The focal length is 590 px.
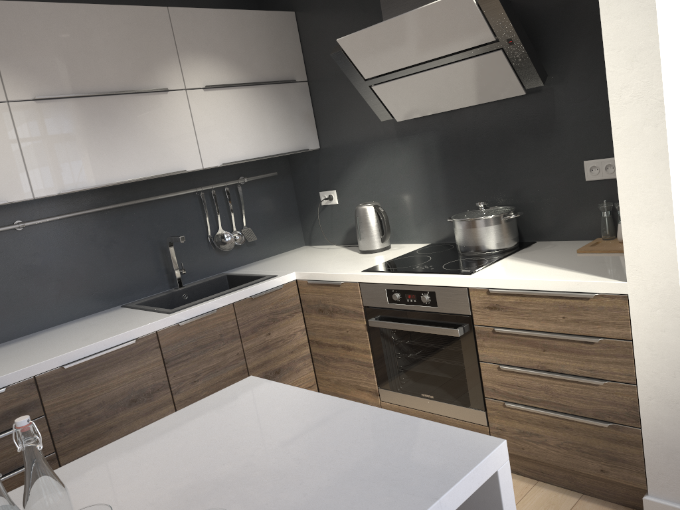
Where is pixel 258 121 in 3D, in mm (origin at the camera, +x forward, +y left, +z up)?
(3238, 447, 732)

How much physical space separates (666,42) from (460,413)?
157 centimetres

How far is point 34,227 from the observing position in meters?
2.74

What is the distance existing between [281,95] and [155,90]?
775 millimetres

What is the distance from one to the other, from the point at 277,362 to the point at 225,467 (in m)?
1.82

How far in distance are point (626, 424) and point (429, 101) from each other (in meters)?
1.61

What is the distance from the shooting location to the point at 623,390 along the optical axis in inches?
77.1

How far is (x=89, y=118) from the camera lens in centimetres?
261

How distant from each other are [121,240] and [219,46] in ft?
3.71

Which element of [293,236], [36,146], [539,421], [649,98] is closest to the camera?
[649,98]

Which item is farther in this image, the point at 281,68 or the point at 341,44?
the point at 281,68

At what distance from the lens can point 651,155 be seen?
172 cm

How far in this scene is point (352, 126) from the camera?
332cm

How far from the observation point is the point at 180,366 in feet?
8.54

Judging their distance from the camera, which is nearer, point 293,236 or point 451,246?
point 451,246

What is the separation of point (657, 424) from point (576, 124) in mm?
1217

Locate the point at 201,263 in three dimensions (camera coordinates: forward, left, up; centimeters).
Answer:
(335, 79, -5)

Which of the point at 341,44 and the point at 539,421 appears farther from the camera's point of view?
the point at 341,44

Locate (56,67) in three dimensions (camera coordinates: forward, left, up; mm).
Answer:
(2509, 1210, 799)

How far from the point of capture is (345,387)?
2995mm

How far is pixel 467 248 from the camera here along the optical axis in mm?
2613

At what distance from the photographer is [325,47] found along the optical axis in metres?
3.32

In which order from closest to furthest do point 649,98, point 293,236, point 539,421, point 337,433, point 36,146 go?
point 337,433
point 649,98
point 539,421
point 36,146
point 293,236
